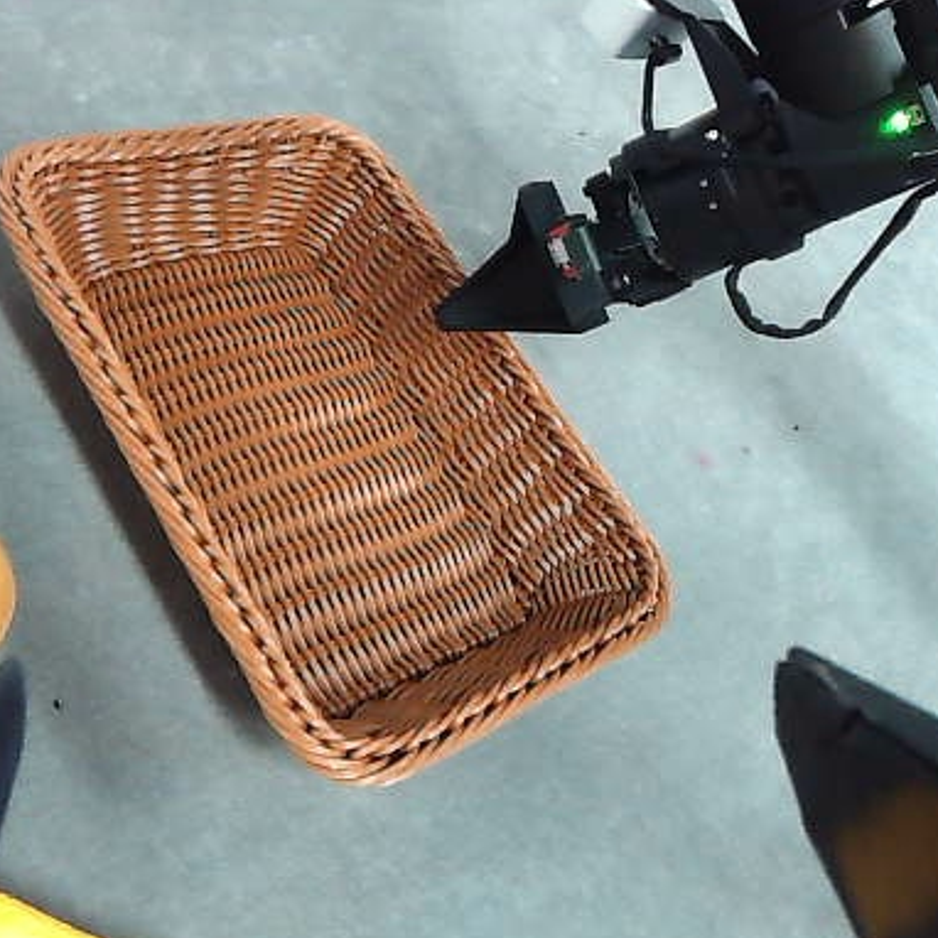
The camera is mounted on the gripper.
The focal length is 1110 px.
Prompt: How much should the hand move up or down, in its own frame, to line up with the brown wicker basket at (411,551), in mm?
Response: 136 millimetres down

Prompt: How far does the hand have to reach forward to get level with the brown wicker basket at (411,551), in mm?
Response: About 334 millimetres

